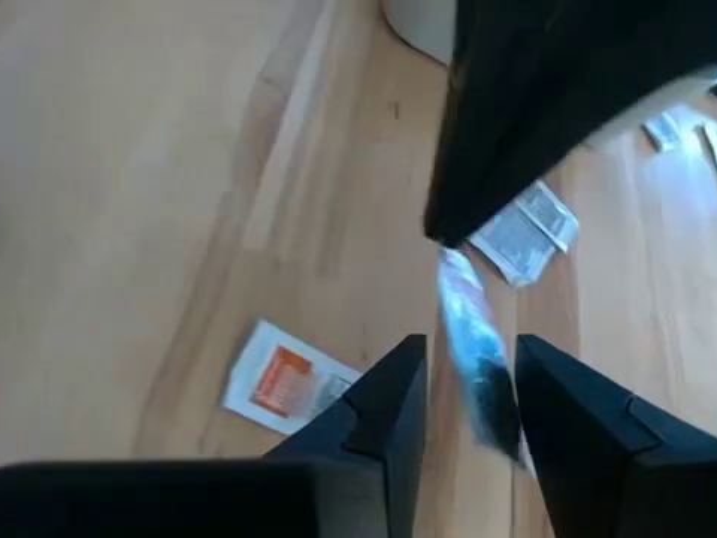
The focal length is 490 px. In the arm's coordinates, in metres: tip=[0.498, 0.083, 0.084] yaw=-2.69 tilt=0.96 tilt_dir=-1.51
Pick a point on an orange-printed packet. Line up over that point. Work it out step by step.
Orange-printed packet: at (289, 380)
Where the gripper would land: (478, 350)
Gap right in the image ≈ -0.023 m
Gap up in the image ≈ 0.011 m, after correcting for the viewing angle (in raw pixels, the point is below the landing spot)
Image right, in the arm's axes = (cos(yaw), sin(yaw)) = (cos(-2.69), sin(-2.69)) = (-0.900, -0.436)
Image up, in the arm's axes = (-sin(yaw), cos(yaw)) = (0.436, -0.900)
Move = gap right * image right + gap up * image up = -0.023 * (-0.900, -0.436) + 0.011 * (0.436, -0.900) = (0.025, 0.000) m
New position = tip + move = (0.498, 0.083) + (0.025, 0.000) = (0.523, 0.083) m
Distance to move = sqrt(0.025^2 + 0.000^2) = 0.025 m
Already lined up (within 0.02 m)? 0.025 >= 0.02, so no
